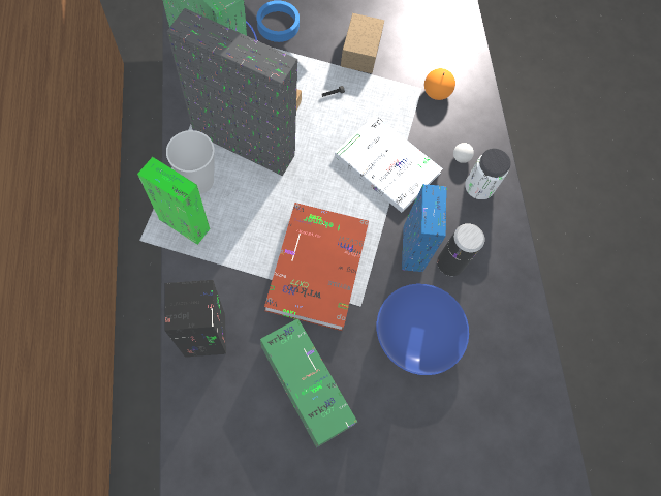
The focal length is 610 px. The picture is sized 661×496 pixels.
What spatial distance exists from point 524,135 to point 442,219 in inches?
57.64

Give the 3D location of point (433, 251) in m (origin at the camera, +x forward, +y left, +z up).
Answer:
(1.056, -0.177, -0.006)

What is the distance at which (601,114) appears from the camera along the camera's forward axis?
236.6cm

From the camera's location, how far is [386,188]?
1.19 metres

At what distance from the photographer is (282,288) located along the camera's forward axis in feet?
3.58

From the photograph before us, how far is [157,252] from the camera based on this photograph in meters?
2.04

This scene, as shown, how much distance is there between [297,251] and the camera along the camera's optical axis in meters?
1.12

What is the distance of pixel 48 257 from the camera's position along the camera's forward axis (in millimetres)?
1390

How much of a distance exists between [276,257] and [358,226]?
16.6 cm

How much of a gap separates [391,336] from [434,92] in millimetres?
517

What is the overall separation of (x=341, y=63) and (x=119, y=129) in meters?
1.16

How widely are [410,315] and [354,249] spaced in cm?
15.8

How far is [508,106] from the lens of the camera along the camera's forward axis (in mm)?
2350

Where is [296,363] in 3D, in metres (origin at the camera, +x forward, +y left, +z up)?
(1.010, 0.056, -0.191)

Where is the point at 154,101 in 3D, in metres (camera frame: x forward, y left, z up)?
(2.251, 0.655, 0.543)

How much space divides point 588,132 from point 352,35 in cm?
140.4

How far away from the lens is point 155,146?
218.4 centimetres

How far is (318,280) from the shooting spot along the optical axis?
43.42 inches
